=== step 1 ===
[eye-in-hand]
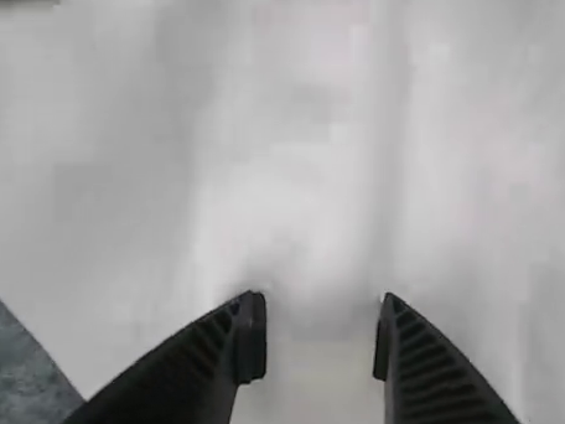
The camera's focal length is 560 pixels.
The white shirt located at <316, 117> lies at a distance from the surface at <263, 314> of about five centimetres.
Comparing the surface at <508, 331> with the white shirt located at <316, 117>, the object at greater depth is the surface at <508, 331>.
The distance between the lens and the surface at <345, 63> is fourteen centimetres.
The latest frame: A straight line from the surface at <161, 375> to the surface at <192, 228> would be six centimetres long.
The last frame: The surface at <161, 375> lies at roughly ten centimetres from the camera.
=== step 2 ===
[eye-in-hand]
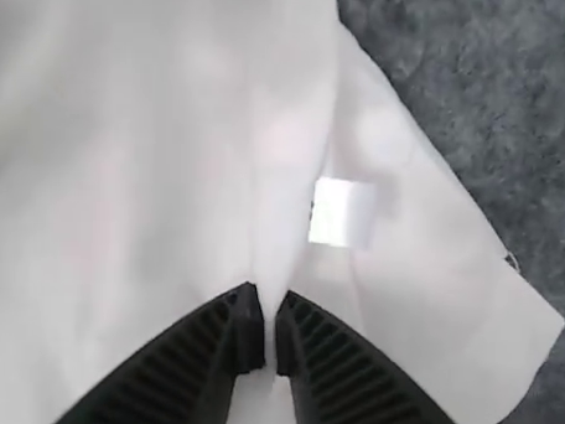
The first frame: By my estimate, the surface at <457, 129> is fifteen centimetres from the camera.
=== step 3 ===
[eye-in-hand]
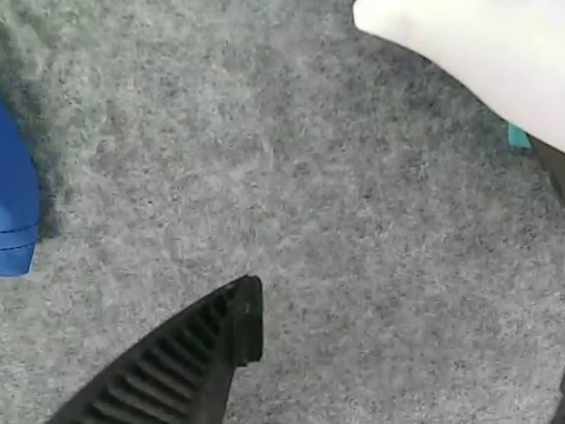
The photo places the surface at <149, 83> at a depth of nineteen centimetres.
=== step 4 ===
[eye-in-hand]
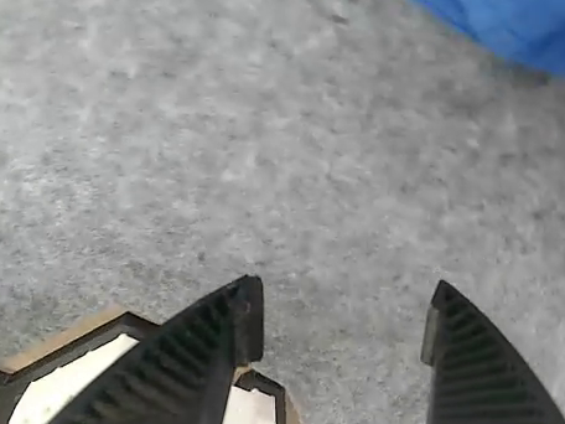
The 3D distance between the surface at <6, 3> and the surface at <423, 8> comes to twelve centimetres.
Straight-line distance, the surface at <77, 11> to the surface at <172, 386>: twelve centimetres.
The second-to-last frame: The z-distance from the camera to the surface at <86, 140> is twenty centimetres.
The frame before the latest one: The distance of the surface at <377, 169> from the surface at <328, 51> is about four centimetres.
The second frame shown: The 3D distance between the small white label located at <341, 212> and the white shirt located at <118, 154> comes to six centimetres.
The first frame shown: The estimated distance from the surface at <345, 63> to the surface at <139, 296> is eight centimetres.
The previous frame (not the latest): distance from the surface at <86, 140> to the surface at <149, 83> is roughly three centimetres
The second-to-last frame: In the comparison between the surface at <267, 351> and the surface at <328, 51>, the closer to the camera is the surface at <328, 51>.
